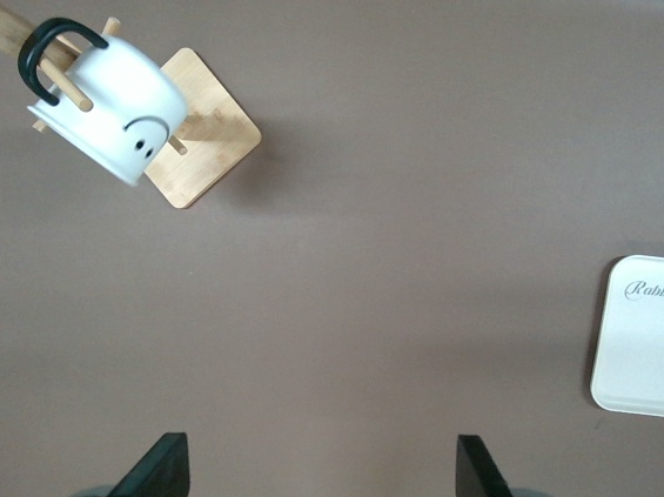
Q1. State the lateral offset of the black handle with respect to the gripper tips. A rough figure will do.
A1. 20 cm to the left.

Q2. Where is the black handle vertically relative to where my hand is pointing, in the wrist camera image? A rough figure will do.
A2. 23 cm up.

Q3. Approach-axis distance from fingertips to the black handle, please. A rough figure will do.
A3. 17 cm.

